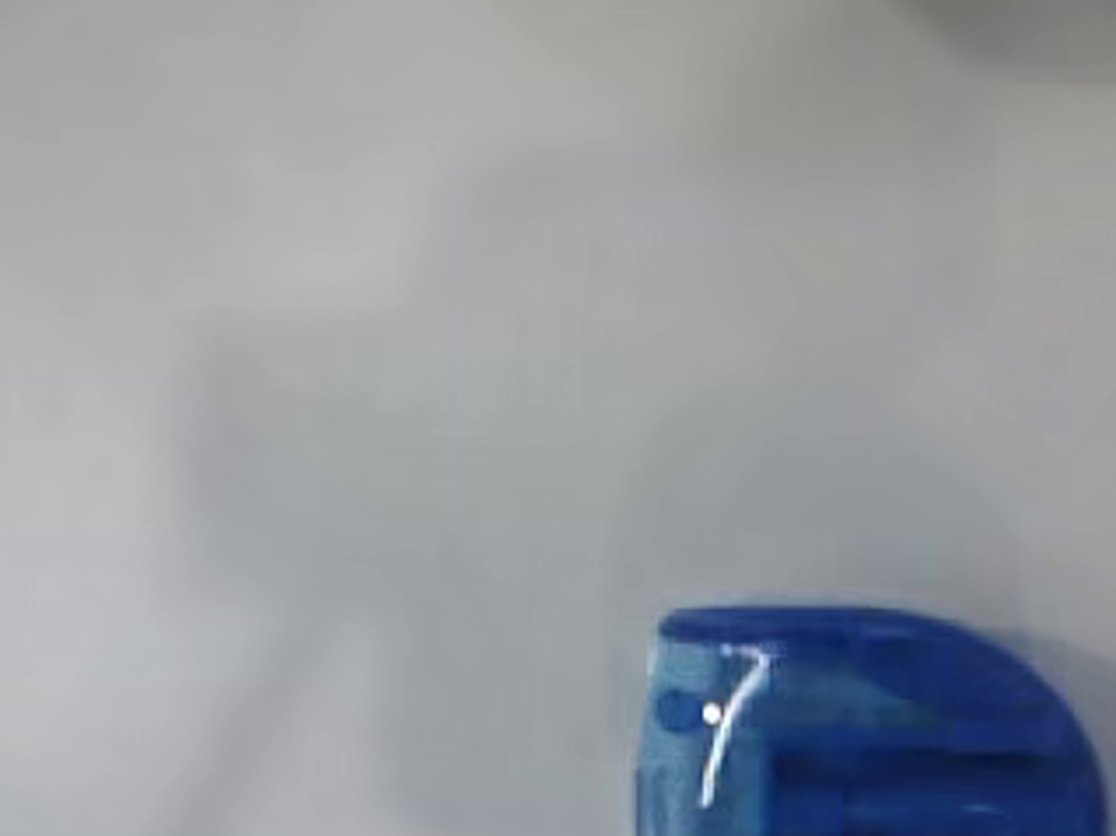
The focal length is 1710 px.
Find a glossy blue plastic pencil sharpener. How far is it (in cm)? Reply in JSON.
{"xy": [872, 806], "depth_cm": 15.0}
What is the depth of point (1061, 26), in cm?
16.2
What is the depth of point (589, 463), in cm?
16.7
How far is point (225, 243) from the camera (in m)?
0.17
